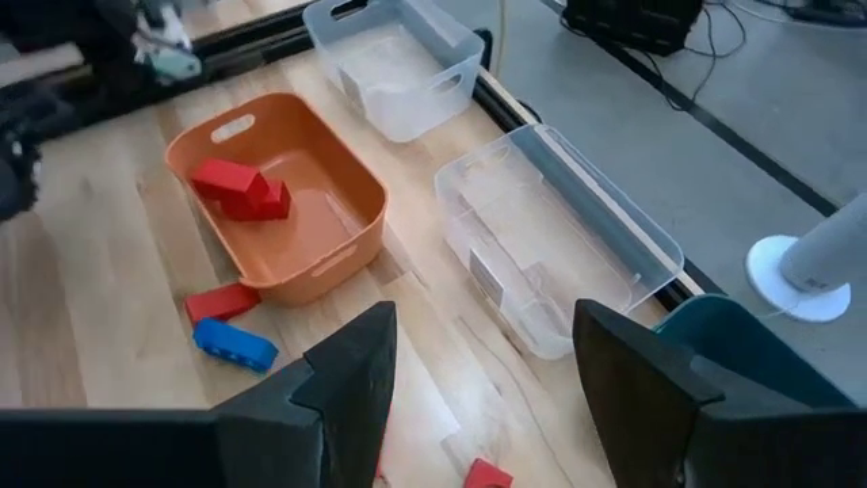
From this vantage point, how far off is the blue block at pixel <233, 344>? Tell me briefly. 36.5 cm or so.
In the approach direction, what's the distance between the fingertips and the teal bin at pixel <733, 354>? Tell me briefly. 21.0 cm more.
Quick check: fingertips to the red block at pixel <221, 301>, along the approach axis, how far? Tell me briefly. About 26.4 cm.
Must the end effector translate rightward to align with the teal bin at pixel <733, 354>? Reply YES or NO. YES
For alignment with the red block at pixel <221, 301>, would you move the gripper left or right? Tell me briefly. From what I can see, left.
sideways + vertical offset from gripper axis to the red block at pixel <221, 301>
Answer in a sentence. Shift 21.2 cm to the left and 13.4 cm down.
